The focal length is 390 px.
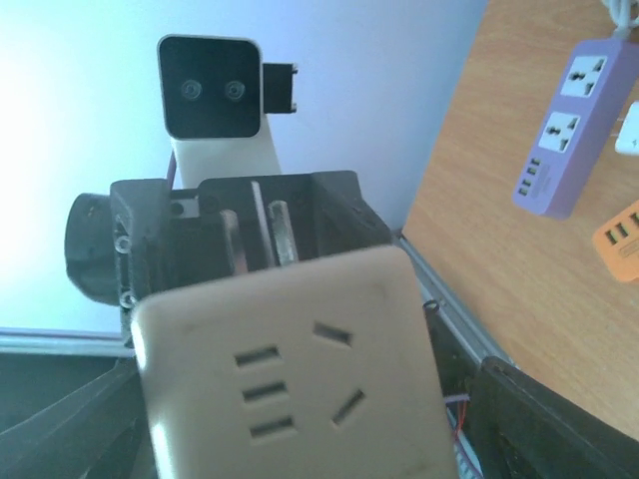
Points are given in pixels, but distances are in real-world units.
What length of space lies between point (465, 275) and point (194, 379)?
19.38 inches

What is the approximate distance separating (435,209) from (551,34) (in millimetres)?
259

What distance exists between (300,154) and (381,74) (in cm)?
17.5

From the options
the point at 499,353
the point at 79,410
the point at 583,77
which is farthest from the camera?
the point at 499,353

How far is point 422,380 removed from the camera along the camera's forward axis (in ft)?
0.25

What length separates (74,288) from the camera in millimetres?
677

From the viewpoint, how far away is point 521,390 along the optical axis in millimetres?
73

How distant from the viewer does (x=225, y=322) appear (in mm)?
70

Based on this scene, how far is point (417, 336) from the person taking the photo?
0.249ft

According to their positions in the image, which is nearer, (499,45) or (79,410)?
(79,410)

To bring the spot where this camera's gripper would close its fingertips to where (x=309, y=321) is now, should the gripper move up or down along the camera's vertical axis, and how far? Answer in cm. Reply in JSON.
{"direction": "up", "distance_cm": 1.8}

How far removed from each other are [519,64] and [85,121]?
58.3 centimetres

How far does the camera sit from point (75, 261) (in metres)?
0.23

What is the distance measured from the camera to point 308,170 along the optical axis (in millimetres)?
650

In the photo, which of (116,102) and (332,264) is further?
(116,102)

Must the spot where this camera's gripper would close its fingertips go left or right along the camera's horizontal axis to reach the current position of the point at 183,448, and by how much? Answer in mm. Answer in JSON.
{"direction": "left", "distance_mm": 24}

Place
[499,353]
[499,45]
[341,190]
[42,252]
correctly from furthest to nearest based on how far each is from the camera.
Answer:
[42,252]
[499,45]
[499,353]
[341,190]

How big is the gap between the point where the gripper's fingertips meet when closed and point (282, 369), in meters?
0.03

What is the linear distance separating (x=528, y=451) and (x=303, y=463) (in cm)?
4.1

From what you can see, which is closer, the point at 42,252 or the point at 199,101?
the point at 199,101

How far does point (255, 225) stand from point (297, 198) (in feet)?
0.08

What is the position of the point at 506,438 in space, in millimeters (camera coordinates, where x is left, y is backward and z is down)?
(-39, -79, 41)

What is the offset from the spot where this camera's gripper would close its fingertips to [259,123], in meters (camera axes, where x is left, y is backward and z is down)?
(0.027, -0.086, -0.086)

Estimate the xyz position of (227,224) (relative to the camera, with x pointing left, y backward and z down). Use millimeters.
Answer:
(36, -160, -5)

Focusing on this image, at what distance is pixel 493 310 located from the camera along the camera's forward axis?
0.46m

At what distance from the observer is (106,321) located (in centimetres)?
71.8

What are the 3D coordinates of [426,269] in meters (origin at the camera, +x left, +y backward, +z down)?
(-0.167, -0.595, 0.050)
